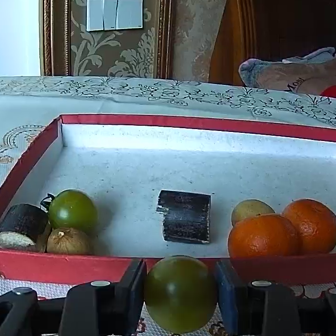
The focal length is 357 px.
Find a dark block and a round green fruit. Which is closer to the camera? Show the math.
Dark block: at (184, 216), depth ≈ 22.1 cm
Round green fruit: at (180, 284), depth ≈ 13.1 cm
Compare the depths: 13.1 < 22.1
Answer: round green fruit
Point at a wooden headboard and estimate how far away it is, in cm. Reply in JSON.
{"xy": [303, 18], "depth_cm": 134.5}
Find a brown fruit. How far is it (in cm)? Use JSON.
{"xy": [68, 241], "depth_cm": 19.3}
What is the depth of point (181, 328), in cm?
13.4
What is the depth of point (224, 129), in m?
0.348
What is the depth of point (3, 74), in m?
0.780
